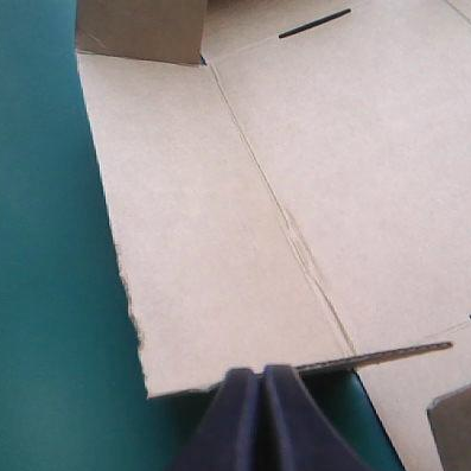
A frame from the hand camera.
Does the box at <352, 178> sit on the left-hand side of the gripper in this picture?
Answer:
no
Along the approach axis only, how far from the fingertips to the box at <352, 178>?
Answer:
24.1 centimetres
